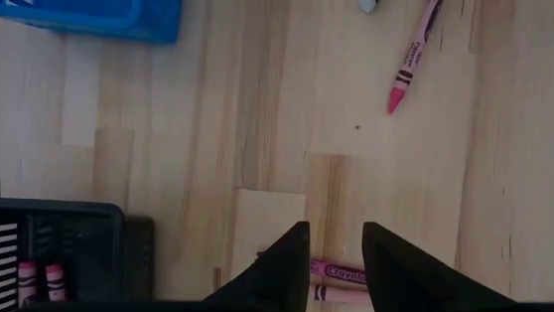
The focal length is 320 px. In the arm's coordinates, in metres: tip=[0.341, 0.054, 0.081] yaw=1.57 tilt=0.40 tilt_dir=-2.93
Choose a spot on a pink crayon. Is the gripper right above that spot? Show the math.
Pink crayon: at (340, 272)
Where the gripper would land: (343, 219)
Gap right in the picture ≈ -0.002 m
Gap up in the picture ≈ -0.031 m
Picture right, in the arm's axes = (cos(yaw), sin(yaw)) = (cos(1.57), sin(1.57)) = (0.001, 1.000)
Picture up, in the arm's axes = (-sin(yaw), cos(yaw)) = (-1.000, 0.001)
Move = gap right × picture right + gap up × picture up = -0.002 × (0.001, 1.000) + (-0.031) × (-1.000, 0.001) = (0.031, -0.002) m
Target = tip + move = (0.341, 0.054) + (0.031, -0.002) = (0.372, 0.052) m
Length of the move = √(0.031² + (-0.002)²) = 0.031 m
Lined up (within 0.02 m)? 0.031 ≥ 0.02, so no
